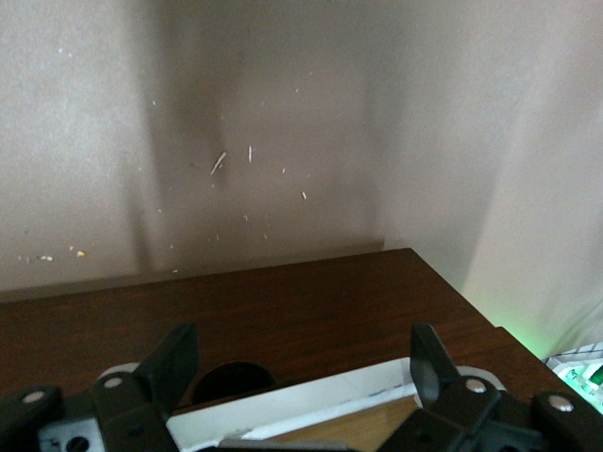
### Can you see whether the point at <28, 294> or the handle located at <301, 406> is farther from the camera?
The point at <28, 294>

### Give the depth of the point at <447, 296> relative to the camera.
24.9 centimetres

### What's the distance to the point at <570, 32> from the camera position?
27.2 centimetres

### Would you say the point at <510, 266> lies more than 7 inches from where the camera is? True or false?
True

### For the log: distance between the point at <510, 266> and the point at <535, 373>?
21.5 centimetres

